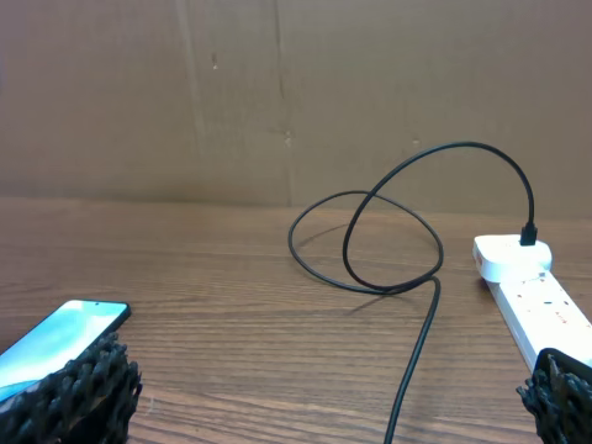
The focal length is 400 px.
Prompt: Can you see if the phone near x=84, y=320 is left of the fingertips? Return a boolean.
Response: true

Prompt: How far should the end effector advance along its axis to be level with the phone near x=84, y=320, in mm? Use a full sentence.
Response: The gripper's remaining advance to be level with the phone near x=84, y=320 is 240mm.

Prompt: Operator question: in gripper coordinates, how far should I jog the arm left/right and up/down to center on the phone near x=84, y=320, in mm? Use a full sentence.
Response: To center the phone near x=84, y=320 on the tool axis, the gripper moves 251mm to the left and 179mm down.

